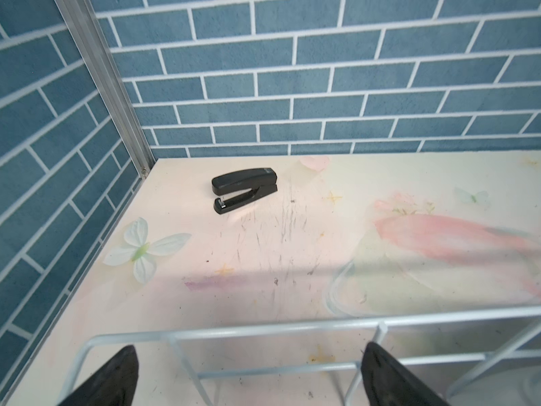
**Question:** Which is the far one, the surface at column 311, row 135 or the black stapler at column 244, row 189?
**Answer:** the surface at column 311, row 135

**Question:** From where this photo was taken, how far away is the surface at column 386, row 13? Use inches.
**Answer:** 13.9 inches

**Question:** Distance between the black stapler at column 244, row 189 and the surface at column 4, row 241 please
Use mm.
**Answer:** 302 millimetres

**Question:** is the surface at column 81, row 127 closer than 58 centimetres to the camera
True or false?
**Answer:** true

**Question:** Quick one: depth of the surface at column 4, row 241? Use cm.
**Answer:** 23.2 centimetres

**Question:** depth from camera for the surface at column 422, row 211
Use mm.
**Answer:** 345 millimetres

